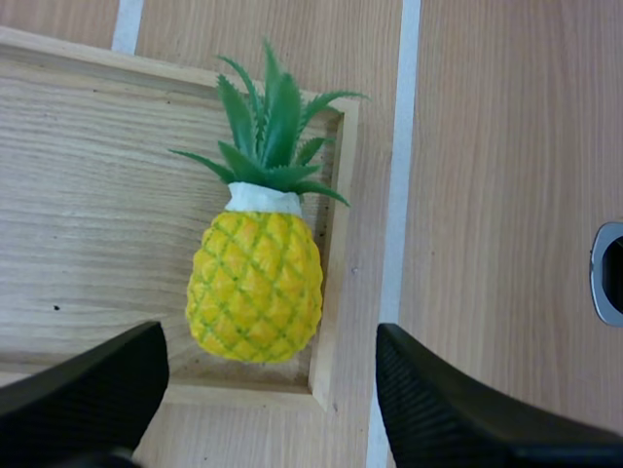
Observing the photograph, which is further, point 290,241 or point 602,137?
point 602,137

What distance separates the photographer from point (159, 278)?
0.188 m

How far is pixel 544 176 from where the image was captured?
244 mm

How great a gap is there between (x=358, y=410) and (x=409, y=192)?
128 millimetres

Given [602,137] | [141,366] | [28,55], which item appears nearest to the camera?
[141,366]

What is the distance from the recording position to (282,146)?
6.06 inches

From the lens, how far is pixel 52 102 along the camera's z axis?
0.611 feet

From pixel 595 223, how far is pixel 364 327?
173 mm

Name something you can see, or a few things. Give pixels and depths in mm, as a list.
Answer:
- pineapple (258, 293): 140 mm
- wooden tray (89, 195): 186 mm

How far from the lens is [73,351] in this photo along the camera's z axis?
0.178 metres

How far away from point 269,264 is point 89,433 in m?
0.077

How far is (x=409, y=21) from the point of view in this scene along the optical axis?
237 mm

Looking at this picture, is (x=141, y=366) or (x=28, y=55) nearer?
(x=141, y=366)

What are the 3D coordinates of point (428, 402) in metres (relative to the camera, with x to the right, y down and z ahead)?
(0.023, 0.033, 0.076)

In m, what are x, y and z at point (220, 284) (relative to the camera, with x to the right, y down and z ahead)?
(-0.035, 0.017, 0.142)

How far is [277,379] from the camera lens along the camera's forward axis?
193 millimetres

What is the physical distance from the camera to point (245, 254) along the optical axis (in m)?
0.143

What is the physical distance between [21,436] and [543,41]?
32.5 centimetres
